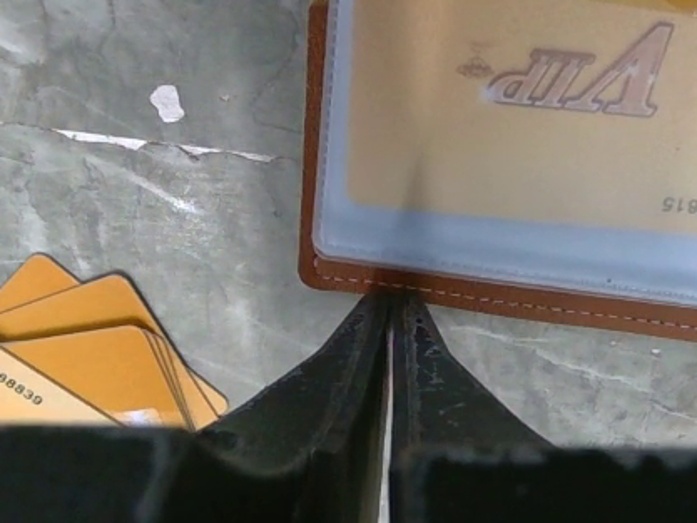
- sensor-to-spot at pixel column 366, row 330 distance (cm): 12.0
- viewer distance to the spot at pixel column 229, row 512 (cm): 4.4
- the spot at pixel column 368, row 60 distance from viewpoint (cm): 11.7
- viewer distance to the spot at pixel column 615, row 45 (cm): 11.0
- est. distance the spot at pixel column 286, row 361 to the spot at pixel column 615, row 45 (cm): 9.6
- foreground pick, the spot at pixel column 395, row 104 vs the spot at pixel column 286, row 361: spot at pixel column 395, row 104
